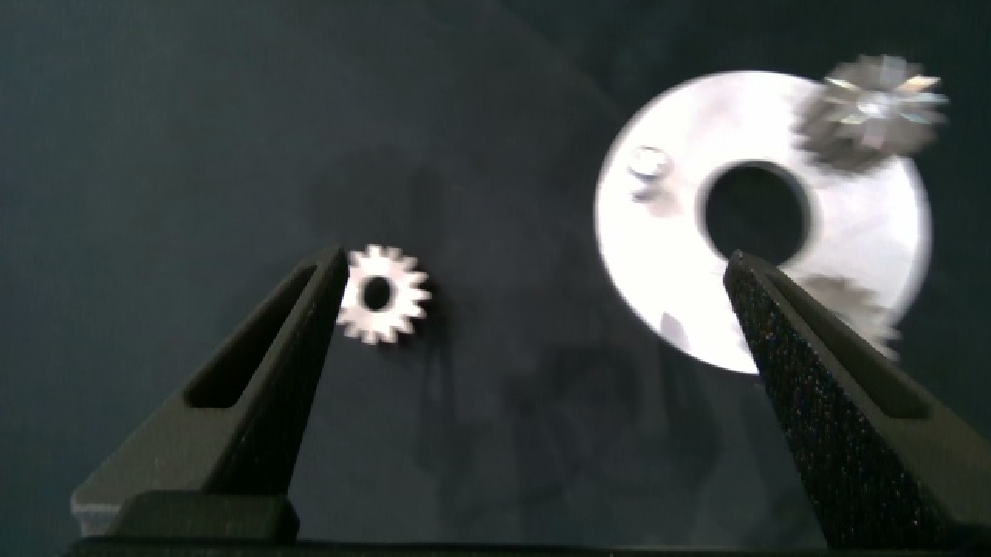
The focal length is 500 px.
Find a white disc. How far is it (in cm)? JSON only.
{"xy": [717, 123], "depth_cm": 23.0}
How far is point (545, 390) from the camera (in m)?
0.223
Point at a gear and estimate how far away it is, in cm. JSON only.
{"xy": [373, 325], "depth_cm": 20.8}
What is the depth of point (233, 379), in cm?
8.5
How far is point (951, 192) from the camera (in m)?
0.224
